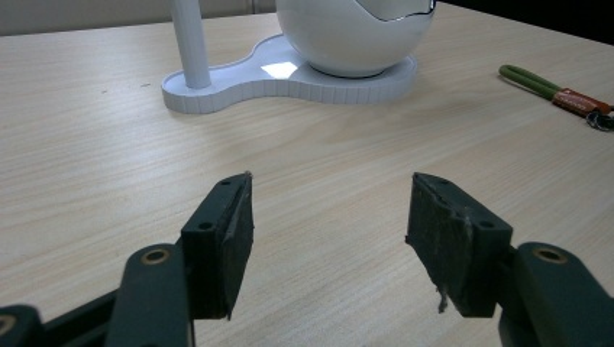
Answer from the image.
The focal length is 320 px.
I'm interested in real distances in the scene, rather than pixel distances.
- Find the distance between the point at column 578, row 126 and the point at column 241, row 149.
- 28.1 centimetres
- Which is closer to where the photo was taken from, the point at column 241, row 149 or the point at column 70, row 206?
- The point at column 70, row 206
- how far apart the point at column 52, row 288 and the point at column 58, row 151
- 10.9 centimetres
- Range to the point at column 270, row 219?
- 16.6 centimetres
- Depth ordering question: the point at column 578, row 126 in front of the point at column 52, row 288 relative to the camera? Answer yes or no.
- No
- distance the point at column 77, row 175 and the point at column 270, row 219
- 11.9 centimetres
